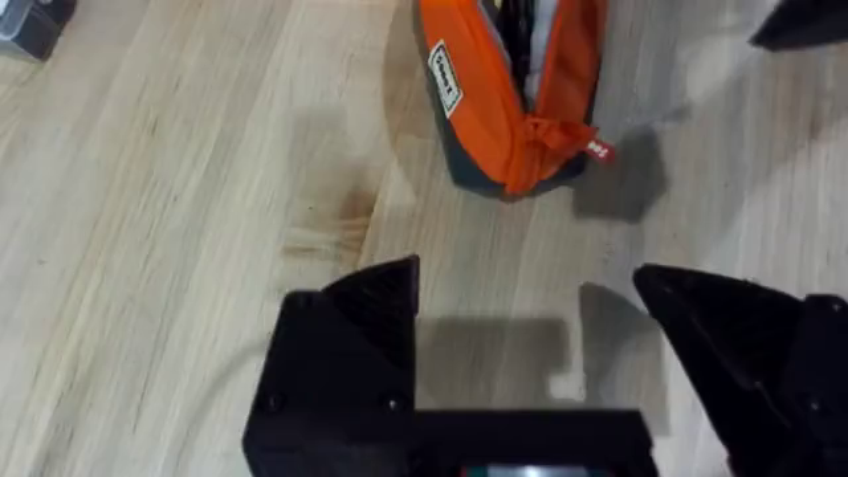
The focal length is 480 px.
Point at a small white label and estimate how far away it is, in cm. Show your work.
Location: (440, 64)
Opposite edges: (434, 47), (455, 108)
Size in the image = √((455 − 434)² + (108 − 47)²) = 65 px
Physical size ≈ 3.6 cm
Distance = focal length × physical size ÷ size in the image = 480 × 3.6 ÷ 65 = 26.6 cm
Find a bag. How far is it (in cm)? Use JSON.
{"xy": [493, 118], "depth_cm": 23.2}
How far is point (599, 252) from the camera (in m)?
0.28
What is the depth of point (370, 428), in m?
0.10
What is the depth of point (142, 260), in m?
0.28
